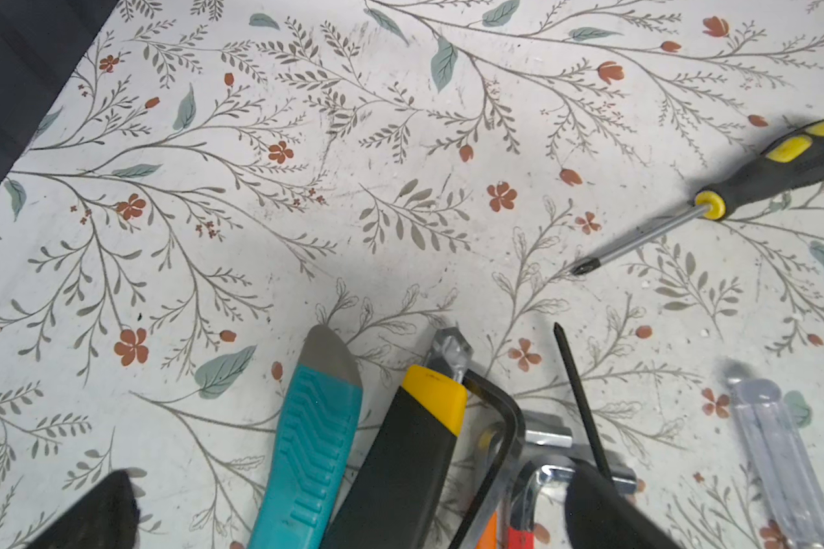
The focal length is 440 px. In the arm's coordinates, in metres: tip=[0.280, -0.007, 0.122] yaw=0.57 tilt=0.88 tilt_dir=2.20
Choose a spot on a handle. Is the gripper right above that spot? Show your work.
Handle: pixel (319, 416)
Going straight down, the gripper lands at: (362, 475)
Gap right in the picture: about -0.019 m
Gap up in the picture: about 0.023 m
Picture right, in the arm's axes = (cos(yaw), sin(yaw)) = (cos(0.57), sin(0.57)) = (0.842, 0.540)
Picture up, in the arm's axes = (-sin(yaw), cos(yaw)) = (-0.540, 0.842)
Move = gap right * picture right + gap up * picture up = -0.019 * (0.842, 0.540) + 0.023 * (-0.540, 0.842) = (-0.028, 0.009) m
Target = tip + move = (0.280, -0.007) + (-0.028, 0.009) = (0.252, 0.002) m
Distance to move = sqrt((-0.028)^2 + 0.009^2) = 0.029 m
Lined up (within 0.02 m)? 0.029 >= 0.02, so no
